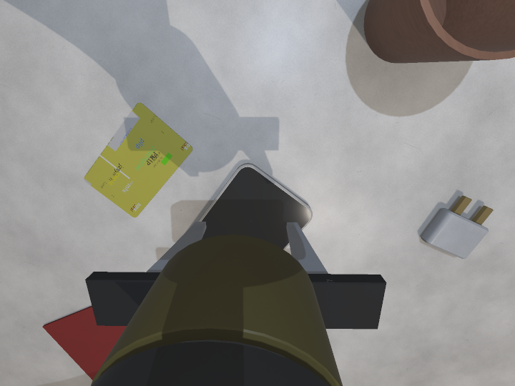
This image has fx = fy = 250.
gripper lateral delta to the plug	17 cm to the right
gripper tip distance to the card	11 cm
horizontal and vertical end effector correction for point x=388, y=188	12 cm to the right and 1 cm up
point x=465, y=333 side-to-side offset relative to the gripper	23 cm to the right
